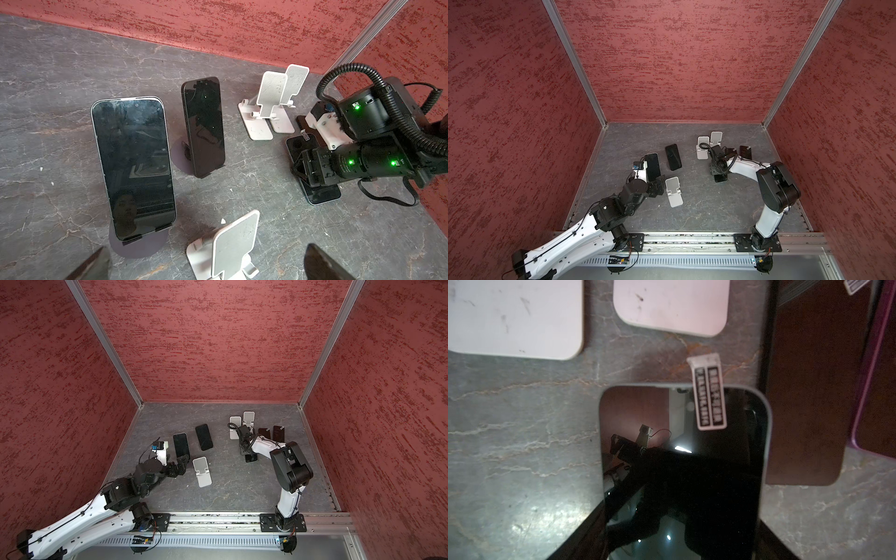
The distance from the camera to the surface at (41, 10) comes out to 437 mm.
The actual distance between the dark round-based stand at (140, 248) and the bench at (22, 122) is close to 269 mm.
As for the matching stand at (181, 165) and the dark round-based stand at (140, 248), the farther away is the matching stand.
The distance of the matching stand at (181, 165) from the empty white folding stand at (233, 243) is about 182 mm.
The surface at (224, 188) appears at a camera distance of 366 mm.
